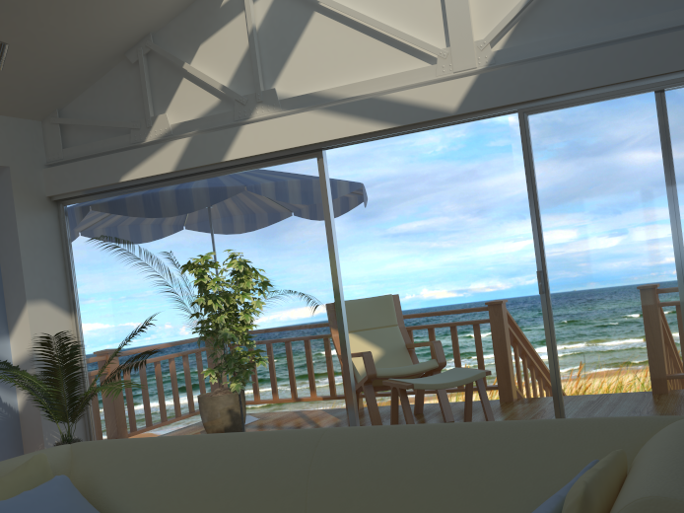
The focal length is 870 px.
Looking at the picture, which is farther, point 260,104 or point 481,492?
point 260,104

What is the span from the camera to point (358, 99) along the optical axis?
537 cm

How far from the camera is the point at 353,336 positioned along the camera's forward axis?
274 inches

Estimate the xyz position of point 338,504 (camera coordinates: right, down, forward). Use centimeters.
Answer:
(-1, 76, 267)

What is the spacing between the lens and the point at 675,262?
15.0ft

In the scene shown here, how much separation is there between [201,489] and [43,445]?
11.7 ft

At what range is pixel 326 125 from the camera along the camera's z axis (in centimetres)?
537

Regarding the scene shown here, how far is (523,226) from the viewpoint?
11.5m

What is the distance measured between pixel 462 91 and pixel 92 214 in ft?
9.54

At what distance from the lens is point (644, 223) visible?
4.62m

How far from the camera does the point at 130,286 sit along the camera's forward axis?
20.4ft

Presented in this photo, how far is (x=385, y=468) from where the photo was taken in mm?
2653

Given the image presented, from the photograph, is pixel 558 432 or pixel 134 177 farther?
pixel 134 177

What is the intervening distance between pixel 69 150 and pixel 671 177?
4096 millimetres

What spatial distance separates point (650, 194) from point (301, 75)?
227 cm

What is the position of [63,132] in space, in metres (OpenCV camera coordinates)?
(-2.01, -0.89, 6.42)

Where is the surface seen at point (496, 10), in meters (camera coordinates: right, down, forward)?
(0.88, -1.40, 4.98)

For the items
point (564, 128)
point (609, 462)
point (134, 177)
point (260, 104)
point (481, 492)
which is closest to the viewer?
point (609, 462)

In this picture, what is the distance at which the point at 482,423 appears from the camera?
8.74 ft

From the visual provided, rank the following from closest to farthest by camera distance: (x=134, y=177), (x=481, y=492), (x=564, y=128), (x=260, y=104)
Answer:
(x=481, y=492) < (x=564, y=128) < (x=260, y=104) < (x=134, y=177)

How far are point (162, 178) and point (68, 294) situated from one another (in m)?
1.22

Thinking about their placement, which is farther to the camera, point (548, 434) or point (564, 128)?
point (564, 128)

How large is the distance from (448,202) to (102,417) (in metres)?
6.48
